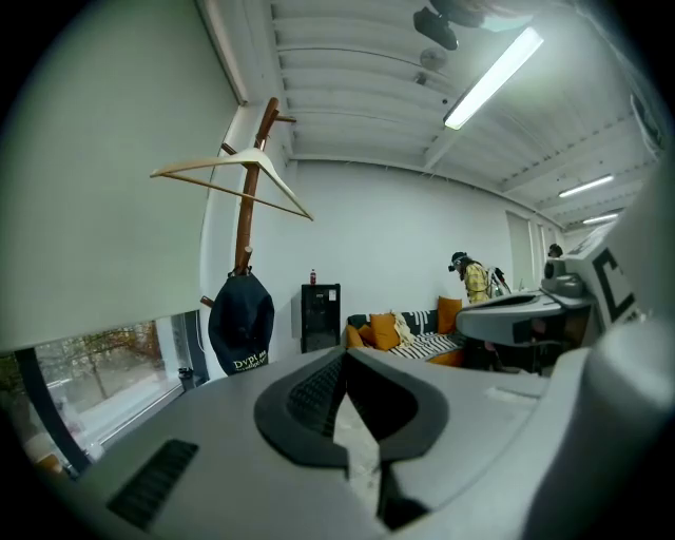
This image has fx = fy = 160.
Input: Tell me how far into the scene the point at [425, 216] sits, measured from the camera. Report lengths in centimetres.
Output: I'd say 221.3 cm.
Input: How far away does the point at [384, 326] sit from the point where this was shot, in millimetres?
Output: 1624 mm or so.
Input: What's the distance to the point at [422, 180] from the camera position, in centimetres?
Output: About 226.9 cm from the camera.
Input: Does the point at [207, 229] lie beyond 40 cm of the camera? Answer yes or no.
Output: Yes.
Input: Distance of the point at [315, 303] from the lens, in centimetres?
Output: I'd estimate 156.6 cm.
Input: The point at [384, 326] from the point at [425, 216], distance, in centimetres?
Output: Straight line: 176.2 cm.
